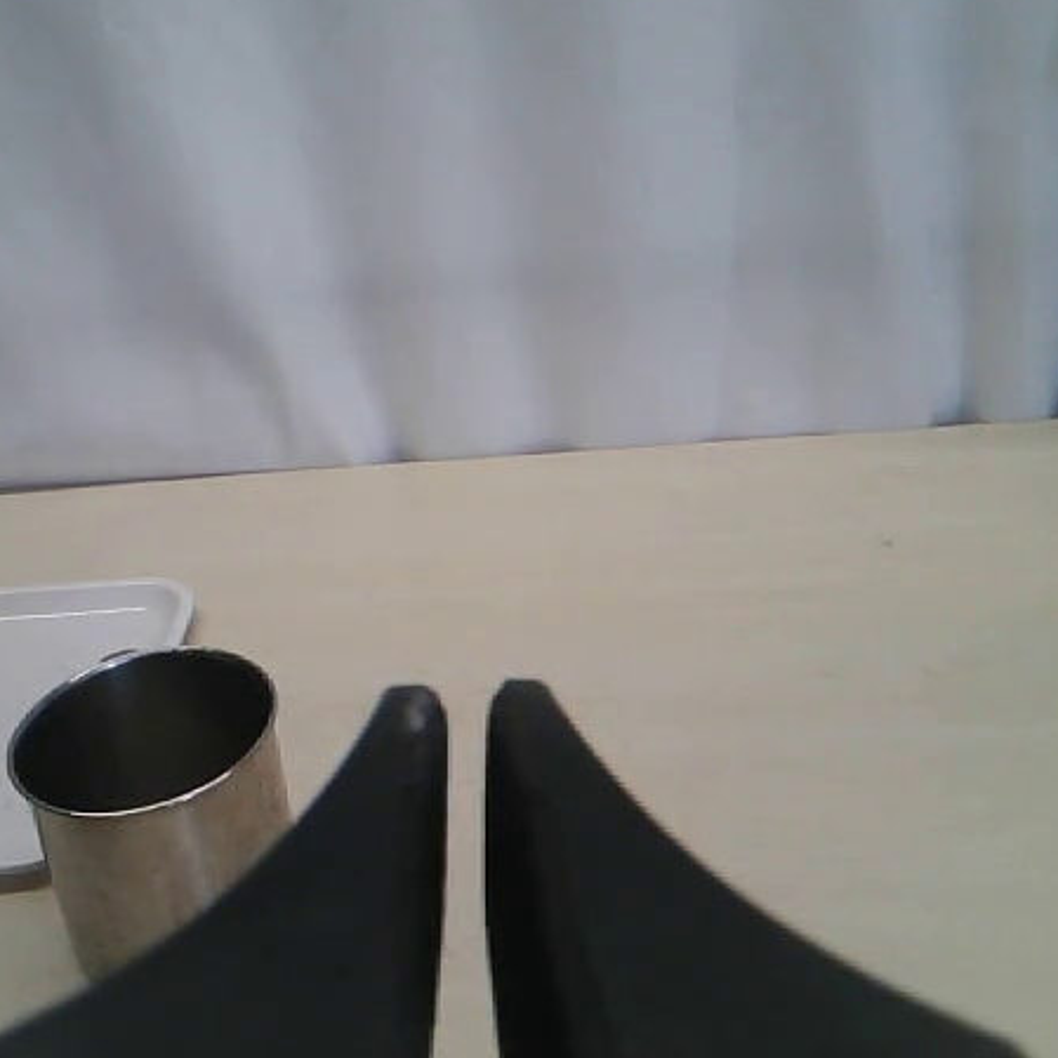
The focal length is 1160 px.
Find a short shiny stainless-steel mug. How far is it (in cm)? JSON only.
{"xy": [149, 762], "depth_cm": 40.9}
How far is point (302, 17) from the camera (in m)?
0.607
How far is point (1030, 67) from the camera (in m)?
0.609
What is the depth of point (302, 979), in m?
0.064
